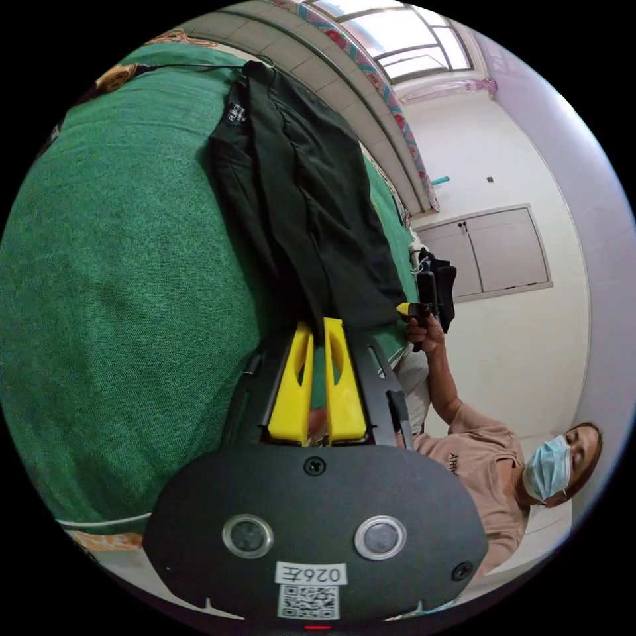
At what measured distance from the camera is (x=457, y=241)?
209.9 centimetres

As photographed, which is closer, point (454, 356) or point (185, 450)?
point (185, 450)

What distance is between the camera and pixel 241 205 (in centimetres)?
14.2

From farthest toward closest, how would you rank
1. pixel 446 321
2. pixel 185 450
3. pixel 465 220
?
1. pixel 465 220
2. pixel 446 321
3. pixel 185 450

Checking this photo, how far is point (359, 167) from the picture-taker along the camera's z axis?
14.49 inches

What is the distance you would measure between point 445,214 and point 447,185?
0.513 m

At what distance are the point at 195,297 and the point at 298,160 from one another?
231mm

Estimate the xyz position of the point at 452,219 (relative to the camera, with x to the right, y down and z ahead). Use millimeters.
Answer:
(1924, -1531, 2062)

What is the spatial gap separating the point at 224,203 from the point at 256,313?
11.1cm

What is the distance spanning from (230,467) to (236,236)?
0.563ft

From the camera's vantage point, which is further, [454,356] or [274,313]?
[454,356]

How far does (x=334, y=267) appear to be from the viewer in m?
0.250

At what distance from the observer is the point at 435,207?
211.0 centimetres

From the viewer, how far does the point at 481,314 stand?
203.5 cm

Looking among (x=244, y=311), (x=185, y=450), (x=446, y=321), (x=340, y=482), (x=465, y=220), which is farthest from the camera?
(x=465, y=220)

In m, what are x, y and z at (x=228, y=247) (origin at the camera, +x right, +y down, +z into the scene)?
(-0.081, -0.068, 0.144)

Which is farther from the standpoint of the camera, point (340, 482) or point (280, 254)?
point (280, 254)

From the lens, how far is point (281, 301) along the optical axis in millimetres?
184

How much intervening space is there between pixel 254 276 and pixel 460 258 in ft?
9.812

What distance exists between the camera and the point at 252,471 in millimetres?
44

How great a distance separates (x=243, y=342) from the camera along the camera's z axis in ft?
0.486

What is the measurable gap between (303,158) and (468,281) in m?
2.894

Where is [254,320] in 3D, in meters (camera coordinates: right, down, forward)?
(-0.058, -0.003, 0.159)
